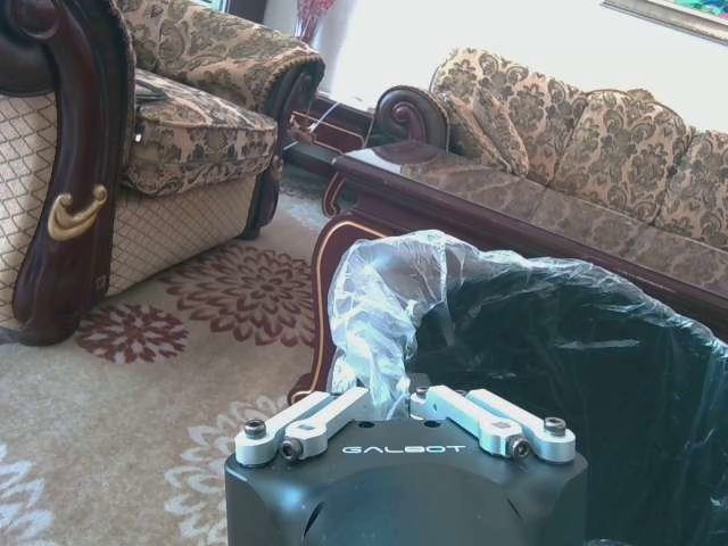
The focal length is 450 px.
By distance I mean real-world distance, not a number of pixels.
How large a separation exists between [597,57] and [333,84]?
1429 mm

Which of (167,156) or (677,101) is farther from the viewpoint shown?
(677,101)

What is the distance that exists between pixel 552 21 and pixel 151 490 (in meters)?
2.67

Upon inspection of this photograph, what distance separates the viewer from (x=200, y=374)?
0.89 meters

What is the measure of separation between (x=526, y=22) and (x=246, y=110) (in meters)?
1.86

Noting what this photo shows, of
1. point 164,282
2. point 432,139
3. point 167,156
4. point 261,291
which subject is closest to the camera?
point 167,156

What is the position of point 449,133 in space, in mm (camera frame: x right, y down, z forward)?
(346, -604, 1840)

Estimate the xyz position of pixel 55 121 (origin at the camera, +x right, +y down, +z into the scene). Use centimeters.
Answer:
(-46.7, -24.0, 66.7)

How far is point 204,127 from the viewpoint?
3.039 ft

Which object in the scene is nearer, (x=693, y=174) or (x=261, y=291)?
(x=261, y=291)

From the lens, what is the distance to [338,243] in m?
0.74

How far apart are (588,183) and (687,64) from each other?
2.648 feet

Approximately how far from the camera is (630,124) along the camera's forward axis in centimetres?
212.8

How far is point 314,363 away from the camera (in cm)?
84.9

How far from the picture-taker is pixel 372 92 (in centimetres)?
258.7

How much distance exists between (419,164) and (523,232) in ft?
0.97

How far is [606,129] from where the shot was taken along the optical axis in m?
2.15

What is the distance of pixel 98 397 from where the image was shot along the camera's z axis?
75.7cm

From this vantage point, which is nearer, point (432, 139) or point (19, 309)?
point (19, 309)

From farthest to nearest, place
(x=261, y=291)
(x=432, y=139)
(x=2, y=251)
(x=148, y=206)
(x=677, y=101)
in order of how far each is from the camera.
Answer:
(x=677, y=101) > (x=432, y=139) > (x=261, y=291) > (x=148, y=206) > (x=2, y=251)

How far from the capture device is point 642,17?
2.22 metres

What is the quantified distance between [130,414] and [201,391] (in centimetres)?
13.2

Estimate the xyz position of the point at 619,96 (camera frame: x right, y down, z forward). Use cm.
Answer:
(123.4, -89.8, 216.2)
